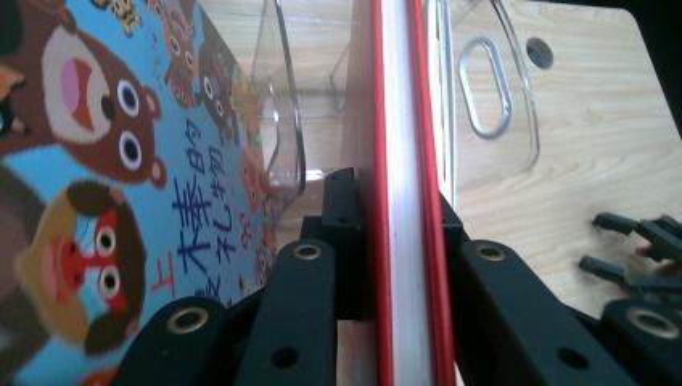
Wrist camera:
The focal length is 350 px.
[request] Which has the larger depth value, the surface at [618, 113] or the surface at [391, 106]?
[reply] surface at [618, 113]
[request] Which has the larger depth value, the surface at [36, 365] or the surface at [399, 28]?
[reply] surface at [399, 28]
[request] Which has the larger depth value, the surface at [592, 301] or the surface at [447, 356]?
[reply] surface at [592, 301]
